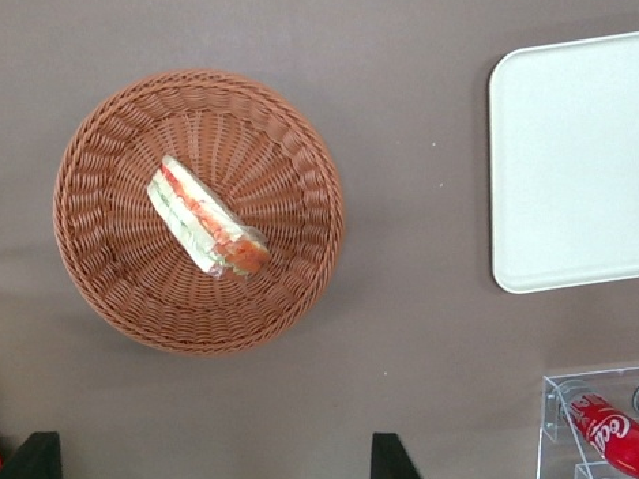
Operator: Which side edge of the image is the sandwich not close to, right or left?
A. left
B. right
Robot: B
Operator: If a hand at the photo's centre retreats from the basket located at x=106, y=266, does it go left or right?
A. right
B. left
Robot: A
